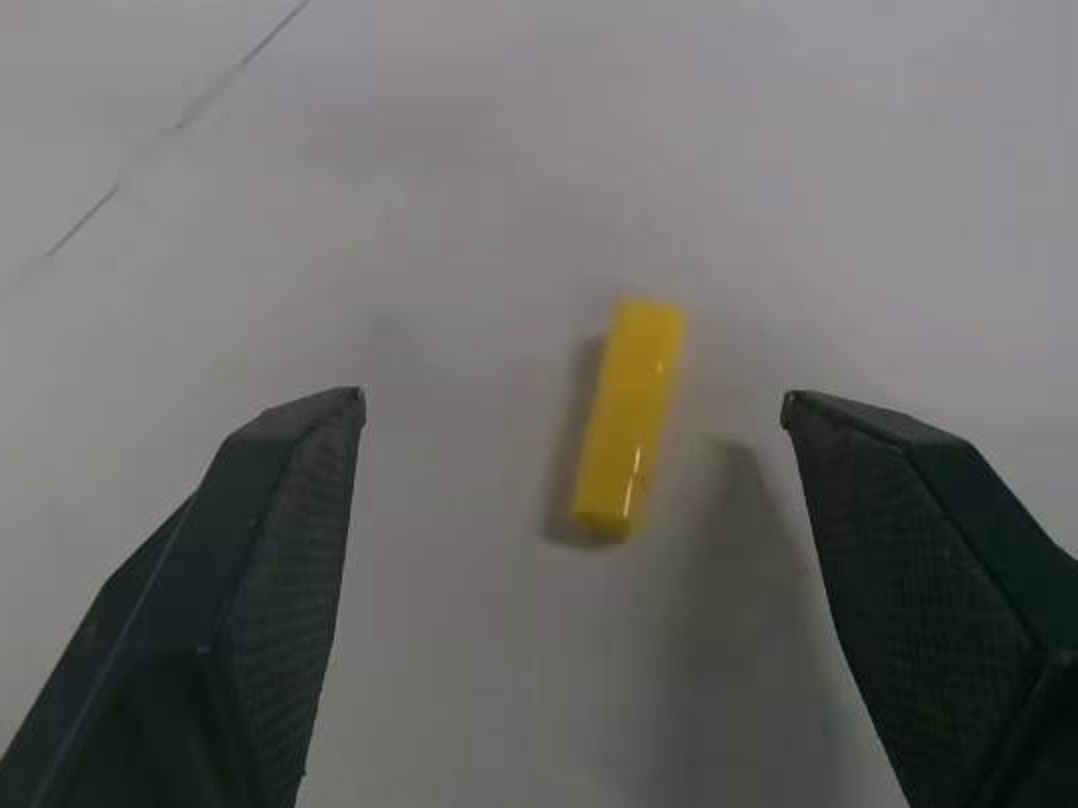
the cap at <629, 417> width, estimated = 1.1 centimetres
